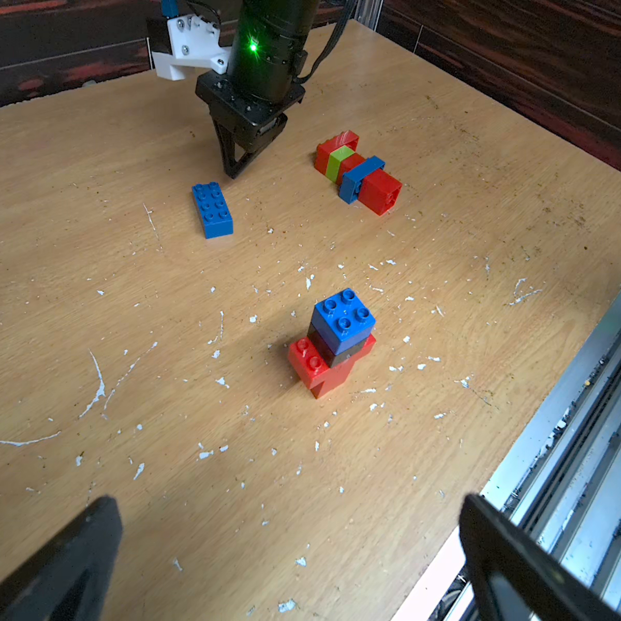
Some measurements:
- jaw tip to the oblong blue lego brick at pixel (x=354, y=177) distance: 40.1 cm
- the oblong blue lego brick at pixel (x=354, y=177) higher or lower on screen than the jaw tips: higher
